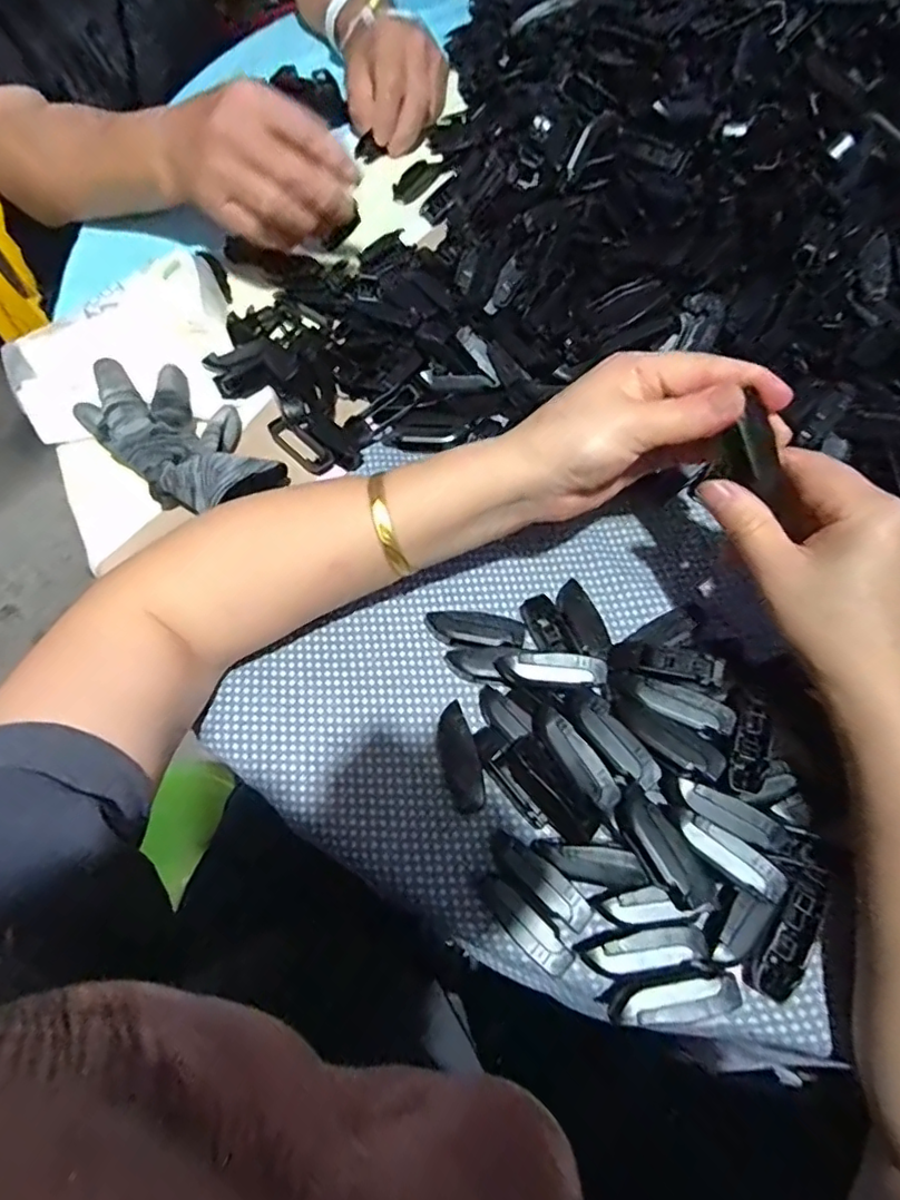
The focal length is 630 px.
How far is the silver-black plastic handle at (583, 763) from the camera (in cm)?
30.4
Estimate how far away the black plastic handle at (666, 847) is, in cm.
28.6
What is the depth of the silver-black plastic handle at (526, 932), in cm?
28.8
